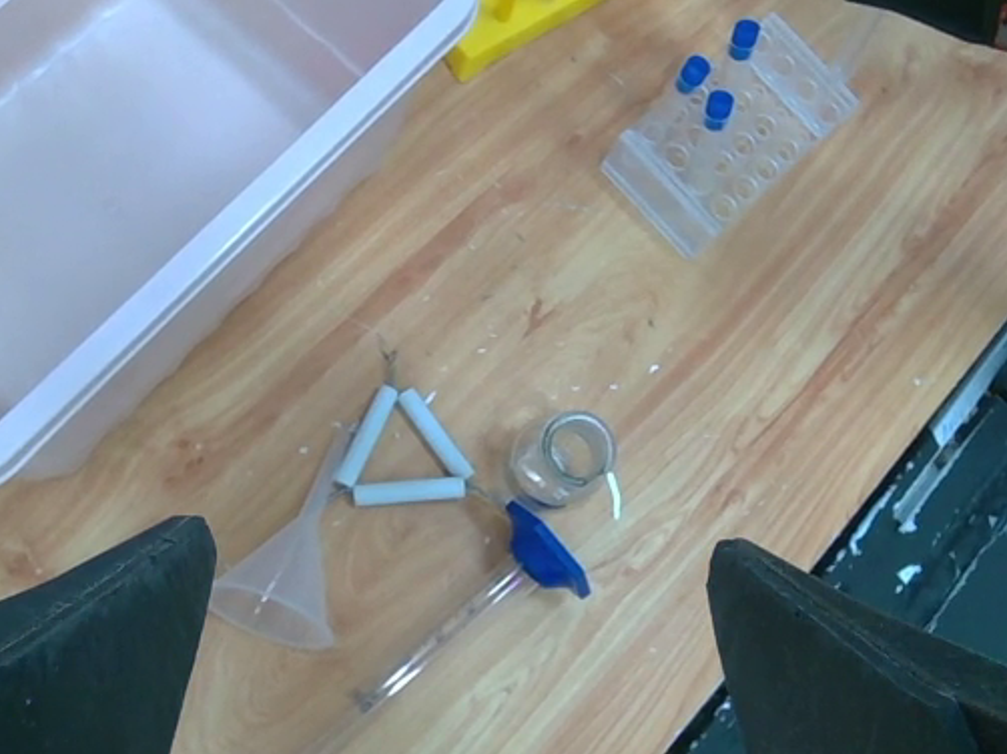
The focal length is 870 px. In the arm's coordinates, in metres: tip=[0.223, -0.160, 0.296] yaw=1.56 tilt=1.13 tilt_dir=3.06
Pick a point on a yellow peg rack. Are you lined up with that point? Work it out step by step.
Yellow peg rack: pixel (524, 13)
Where the gripper would land if lowered vertically: (371, 618)
Offset right in the image ≈ 0.070 m
Offset up in the image ≈ 0.338 m
Image right, in the arm's axes = (cos(yaw), sin(yaw)) = (cos(1.56), sin(1.56)) = (0.011, 1.000)
Image up, in the arm's axes = (-sin(yaw), cos(yaw)) = (-1.000, 0.011)
Move = offset right · image right + offset up · image up = 0.070 · (0.011, 1.000) + 0.338 · (-1.000, 0.011) = (-0.337, 0.074) m
New position = tip + move = (0.223, -0.160) + (-0.337, 0.074) = (-0.114, -0.086) m
Distance to move = √((-0.337)² + 0.074²) = 0.345 m
Lined up (within 0.02 m)? 0.345 ≥ 0.02, so no
